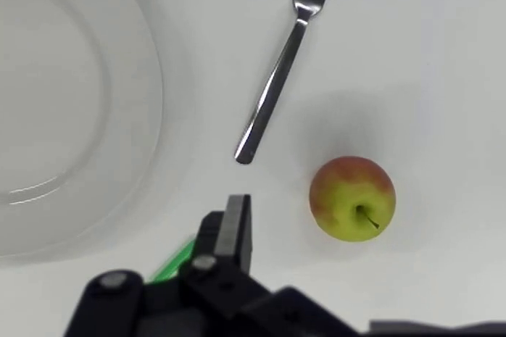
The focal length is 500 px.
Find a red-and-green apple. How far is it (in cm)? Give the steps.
Location: (352, 199)
Edges: (309, 199), (396, 199)
Apparent span = 396 - 309 = 87 px
Real span ≈ 6.6 cm
Depth = focal length · real span / apparent span = 500 · 6.6 / 87 = 37.9 cm
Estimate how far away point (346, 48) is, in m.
0.40
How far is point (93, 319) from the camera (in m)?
0.10
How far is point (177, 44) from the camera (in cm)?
37.5
